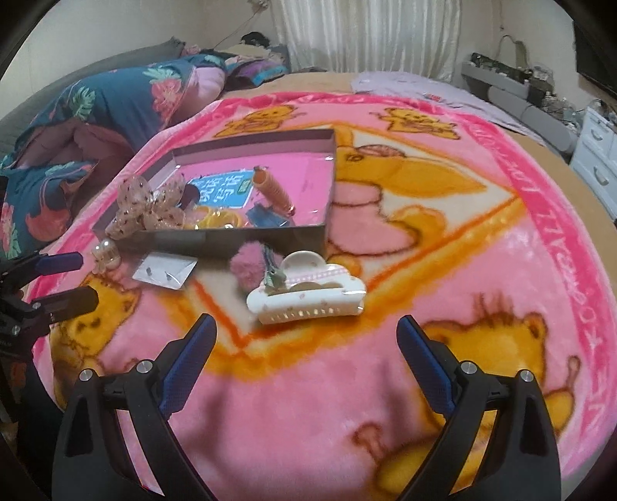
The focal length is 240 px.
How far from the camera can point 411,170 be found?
0.943 feet

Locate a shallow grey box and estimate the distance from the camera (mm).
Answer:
(231, 233), 175 mm

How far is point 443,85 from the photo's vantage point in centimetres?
100.4

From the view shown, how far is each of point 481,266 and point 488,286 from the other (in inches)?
0.91

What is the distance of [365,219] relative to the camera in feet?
0.75

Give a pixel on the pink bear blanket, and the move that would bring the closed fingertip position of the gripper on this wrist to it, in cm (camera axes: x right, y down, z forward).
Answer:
(501, 239), offset (21.1, -5.2, 6.2)

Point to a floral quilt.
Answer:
(96,115)

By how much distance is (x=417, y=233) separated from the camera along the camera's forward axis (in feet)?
0.68

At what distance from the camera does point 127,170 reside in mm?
414

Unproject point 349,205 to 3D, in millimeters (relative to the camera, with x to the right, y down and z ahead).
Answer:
(47, -51, 246)

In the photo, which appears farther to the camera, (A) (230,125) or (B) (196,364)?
(A) (230,125)

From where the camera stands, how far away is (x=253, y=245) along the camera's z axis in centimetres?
17.1

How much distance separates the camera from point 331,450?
0.321ft

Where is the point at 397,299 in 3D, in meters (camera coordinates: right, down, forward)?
(0.067, 0.034, 0.163)

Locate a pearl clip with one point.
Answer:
(105, 254)

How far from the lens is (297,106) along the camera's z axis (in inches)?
21.58

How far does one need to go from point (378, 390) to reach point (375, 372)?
0.48 inches

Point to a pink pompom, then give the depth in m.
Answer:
[246, 265], 0.160 m

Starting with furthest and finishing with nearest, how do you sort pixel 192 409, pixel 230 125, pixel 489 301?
pixel 230 125 → pixel 489 301 → pixel 192 409

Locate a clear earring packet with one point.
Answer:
[166, 269]

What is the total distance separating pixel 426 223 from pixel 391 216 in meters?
0.04

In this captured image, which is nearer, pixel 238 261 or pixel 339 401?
pixel 339 401

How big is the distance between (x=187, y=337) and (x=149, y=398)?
0.127 feet
